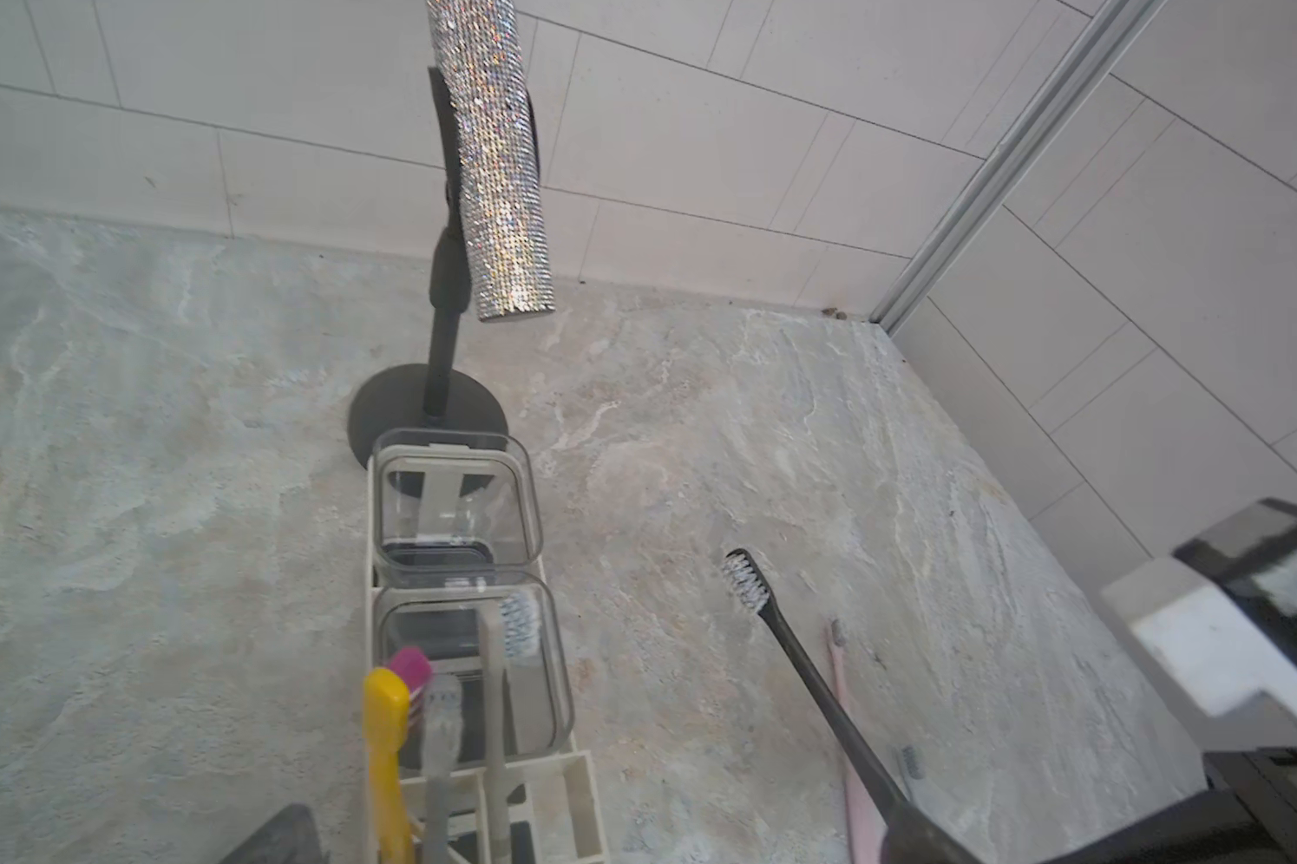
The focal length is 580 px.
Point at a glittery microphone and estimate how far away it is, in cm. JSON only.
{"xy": [518, 274], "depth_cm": 26.5}
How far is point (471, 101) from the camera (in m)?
0.247
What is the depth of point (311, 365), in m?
0.427
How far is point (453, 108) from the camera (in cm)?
25.1
